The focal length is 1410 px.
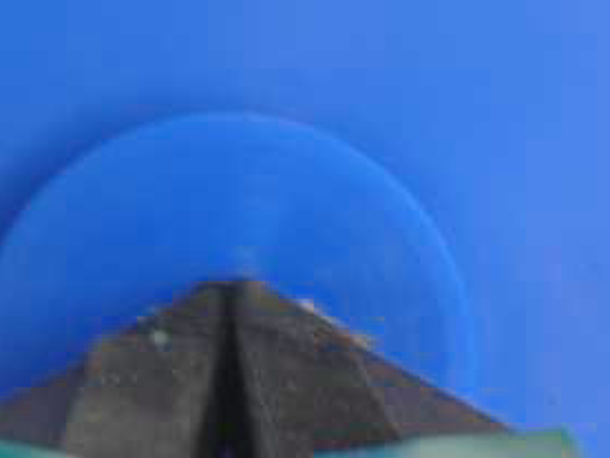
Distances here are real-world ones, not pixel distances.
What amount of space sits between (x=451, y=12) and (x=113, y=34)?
39mm

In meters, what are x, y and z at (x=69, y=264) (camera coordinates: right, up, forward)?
(-0.026, -0.004, 0.155)

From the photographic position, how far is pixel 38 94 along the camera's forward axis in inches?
6.25

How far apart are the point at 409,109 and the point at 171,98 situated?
0.027 m

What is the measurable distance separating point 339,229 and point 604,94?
3.5cm

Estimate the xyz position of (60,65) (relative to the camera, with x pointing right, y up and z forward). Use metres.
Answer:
(-0.028, 0.019, 0.159)

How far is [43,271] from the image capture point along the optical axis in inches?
6.10

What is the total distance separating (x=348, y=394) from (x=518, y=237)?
2.38 inches

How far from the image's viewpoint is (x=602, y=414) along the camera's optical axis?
16.3 cm

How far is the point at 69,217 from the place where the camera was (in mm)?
155

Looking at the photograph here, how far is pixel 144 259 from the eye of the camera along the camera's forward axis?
0.511ft

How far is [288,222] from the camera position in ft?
0.518

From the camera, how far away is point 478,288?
162mm

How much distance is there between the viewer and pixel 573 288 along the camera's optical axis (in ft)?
0.536

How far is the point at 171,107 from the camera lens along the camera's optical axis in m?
0.160

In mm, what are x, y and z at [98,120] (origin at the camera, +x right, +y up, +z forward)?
(-23, 12, 159)
